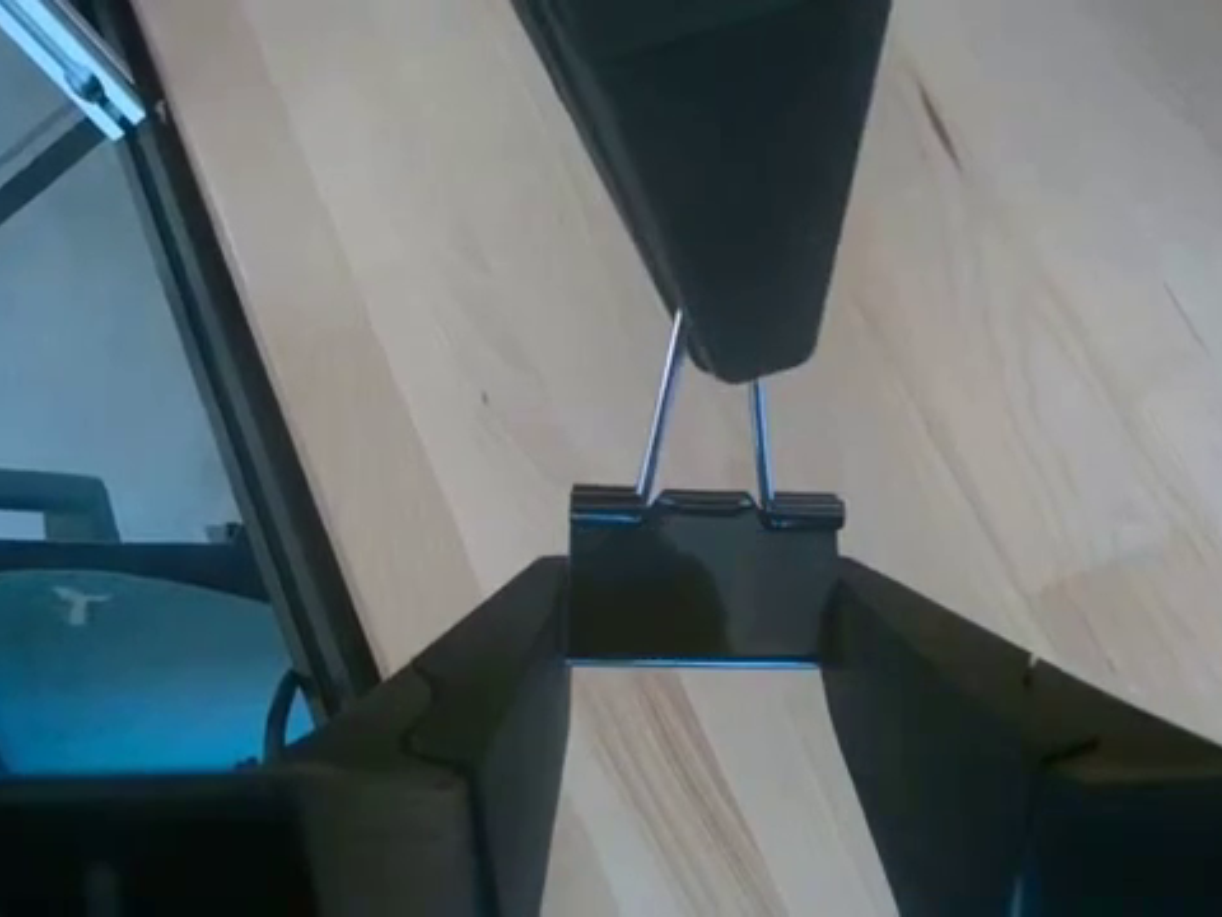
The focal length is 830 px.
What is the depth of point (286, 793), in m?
0.035
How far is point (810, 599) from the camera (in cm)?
9.7
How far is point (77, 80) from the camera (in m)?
0.315
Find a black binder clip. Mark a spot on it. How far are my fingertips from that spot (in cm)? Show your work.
Where the fingertips would meet: at (712, 597), depth ≈ 10.9 cm
Black binder clip: at (706, 574), depth ≈ 9.7 cm
Forward = object depth - fingertip depth = 9.7 - 10.9 = -1.2 cm
Right of the fingertips ≈ -0.2 cm
Down from the fingertips ≈ -0.5 cm
Total distance = sqrt(forward^2 + right^2 + down^2) = sqrt((-1.2)^2 + (-0.2)^2 + (-0.5)^2) = 1.3 cm
